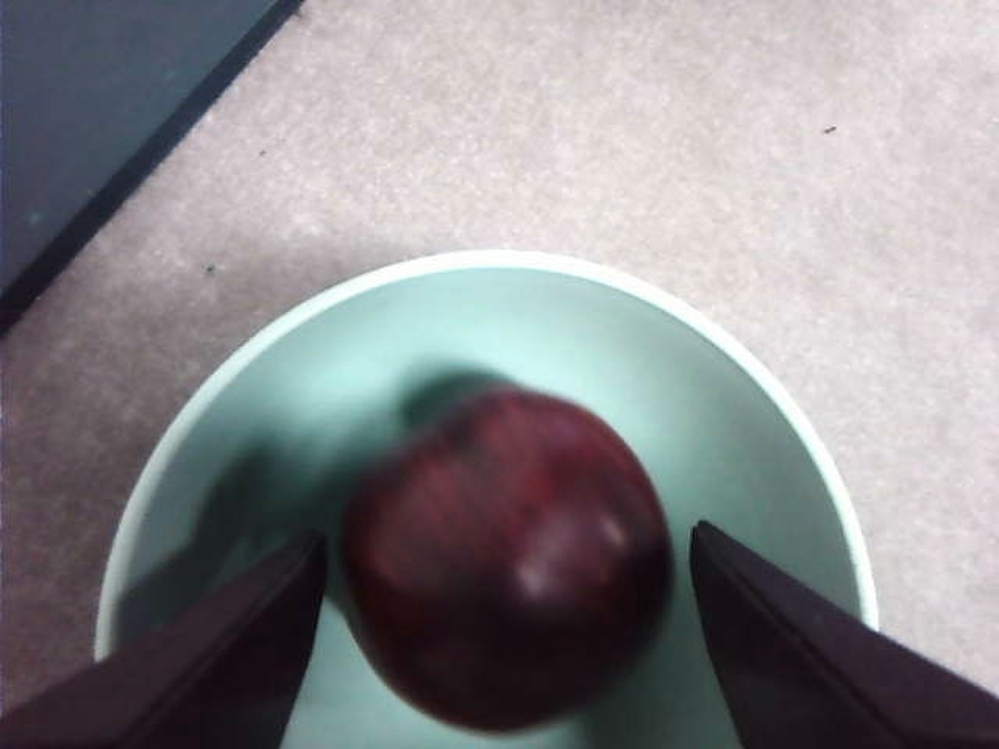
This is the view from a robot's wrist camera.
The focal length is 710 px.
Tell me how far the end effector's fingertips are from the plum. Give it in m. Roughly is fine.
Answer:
approximately 0.02 m
